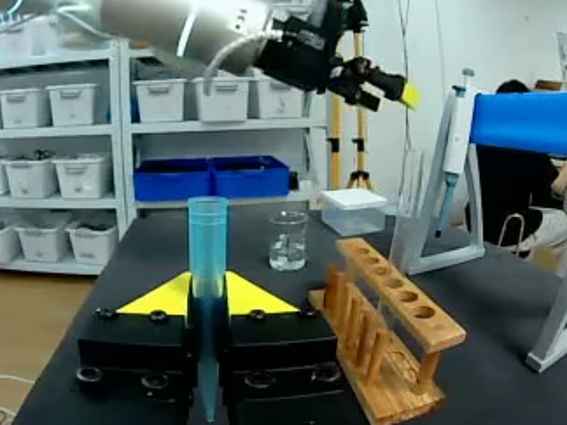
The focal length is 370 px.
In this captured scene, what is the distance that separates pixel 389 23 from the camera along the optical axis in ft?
8.271

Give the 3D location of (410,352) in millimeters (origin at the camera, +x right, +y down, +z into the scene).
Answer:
(141, 154, 366)

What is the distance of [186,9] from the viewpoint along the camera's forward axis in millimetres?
317

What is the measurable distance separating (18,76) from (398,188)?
9.746 ft

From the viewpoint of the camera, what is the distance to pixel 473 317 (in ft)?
1.351

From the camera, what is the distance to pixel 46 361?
1265 millimetres

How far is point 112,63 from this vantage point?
1.693 metres

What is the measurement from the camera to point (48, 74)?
201.1 cm

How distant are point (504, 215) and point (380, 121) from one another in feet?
4.580

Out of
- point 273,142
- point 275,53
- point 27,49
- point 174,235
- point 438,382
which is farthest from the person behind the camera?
point 273,142

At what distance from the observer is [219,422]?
0.275 m

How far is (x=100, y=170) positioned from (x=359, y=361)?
74.24 inches

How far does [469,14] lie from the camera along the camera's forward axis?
8.826 feet

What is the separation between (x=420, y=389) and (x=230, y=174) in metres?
1.732

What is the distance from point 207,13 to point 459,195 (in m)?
3.032

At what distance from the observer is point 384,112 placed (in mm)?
2668

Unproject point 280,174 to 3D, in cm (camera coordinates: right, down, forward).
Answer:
(-1.4, -20.8, 200.0)

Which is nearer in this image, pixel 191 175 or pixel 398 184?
pixel 191 175

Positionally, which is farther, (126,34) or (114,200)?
(114,200)

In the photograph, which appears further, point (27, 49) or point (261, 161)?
point (261, 161)

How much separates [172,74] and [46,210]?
1.300 metres

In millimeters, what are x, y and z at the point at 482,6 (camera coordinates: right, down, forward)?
(1977, -1755, 2704)

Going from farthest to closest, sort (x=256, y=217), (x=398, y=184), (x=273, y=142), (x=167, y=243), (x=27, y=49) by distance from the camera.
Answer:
(x=398, y=184)
(x=273, y=142)
(x=27, y=49)
(x=256, y=217)
(x=167, y=243)
